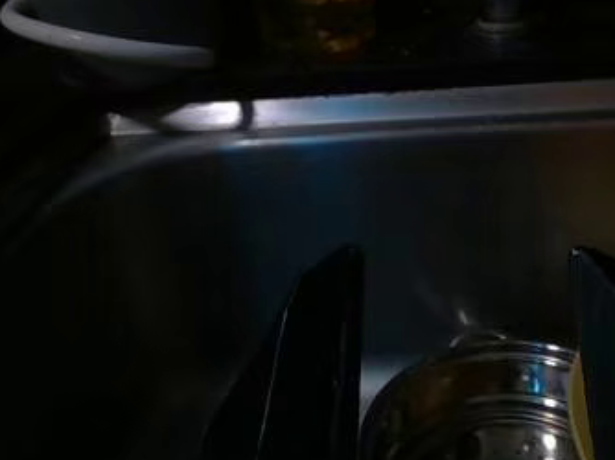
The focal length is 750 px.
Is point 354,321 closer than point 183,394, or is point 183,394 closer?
point 354,321

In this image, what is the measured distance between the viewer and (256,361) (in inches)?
3.27

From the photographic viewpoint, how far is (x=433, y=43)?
45.9 centimetres

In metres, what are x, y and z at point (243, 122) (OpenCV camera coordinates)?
(-0.040, -0.068, 0.462)

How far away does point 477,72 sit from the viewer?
0.431m

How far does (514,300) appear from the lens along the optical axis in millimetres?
478

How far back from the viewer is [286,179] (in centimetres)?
45.7

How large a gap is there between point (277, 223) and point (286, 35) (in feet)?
0.421

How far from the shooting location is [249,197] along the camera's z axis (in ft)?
1.517

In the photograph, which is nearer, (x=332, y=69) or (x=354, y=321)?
(x=354, y=321)

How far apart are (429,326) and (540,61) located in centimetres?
19.1

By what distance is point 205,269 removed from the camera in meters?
0.471

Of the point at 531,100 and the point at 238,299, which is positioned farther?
the point at 238,299

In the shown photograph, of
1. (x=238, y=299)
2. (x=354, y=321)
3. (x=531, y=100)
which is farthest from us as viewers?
(x=238, y=299)

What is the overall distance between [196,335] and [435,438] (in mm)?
163

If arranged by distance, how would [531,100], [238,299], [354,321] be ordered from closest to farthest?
[354,321] < [531,100] < [238,299]

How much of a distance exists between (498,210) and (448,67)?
0.307 feet

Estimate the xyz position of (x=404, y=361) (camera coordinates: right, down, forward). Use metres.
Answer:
(0.066, 0.089, 0.509)

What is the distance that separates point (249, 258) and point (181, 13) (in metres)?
0.157

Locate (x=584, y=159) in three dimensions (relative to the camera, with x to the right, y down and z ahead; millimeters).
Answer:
(162, -42, 415)

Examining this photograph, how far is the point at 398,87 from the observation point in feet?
1.456

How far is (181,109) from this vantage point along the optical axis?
0.468 m
